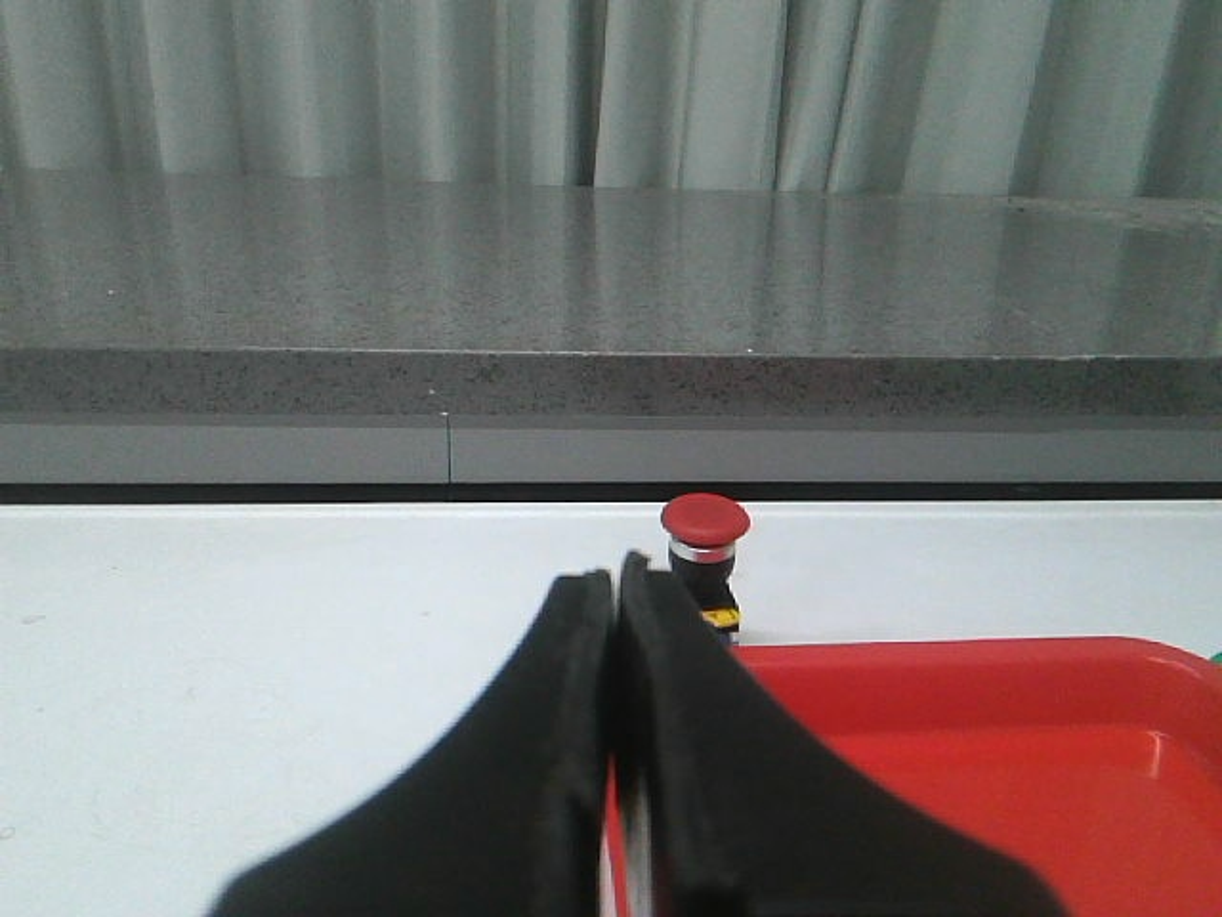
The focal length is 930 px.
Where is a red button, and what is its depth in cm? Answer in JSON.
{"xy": [707, 520], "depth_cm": 40.2}
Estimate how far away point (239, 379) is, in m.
0.53
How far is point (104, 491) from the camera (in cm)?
55.7
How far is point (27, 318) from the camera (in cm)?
55.6
